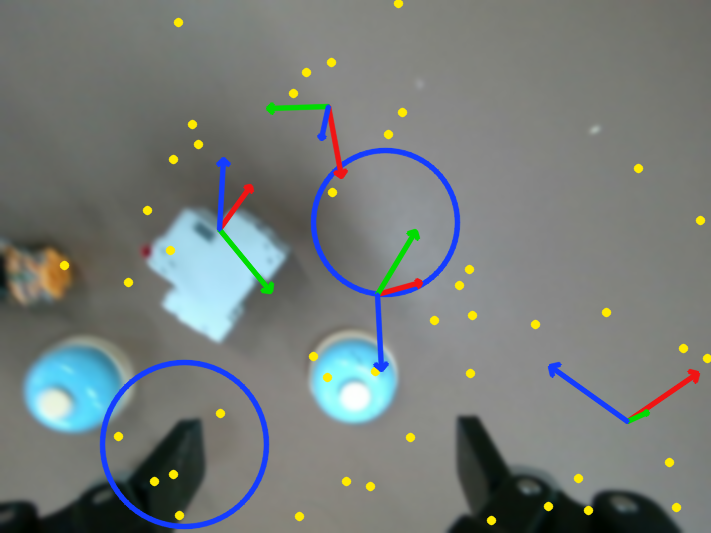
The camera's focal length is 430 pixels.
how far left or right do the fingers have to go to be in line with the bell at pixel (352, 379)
Right by 0.8 centimetres
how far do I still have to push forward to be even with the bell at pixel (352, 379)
~11.5 centimetres
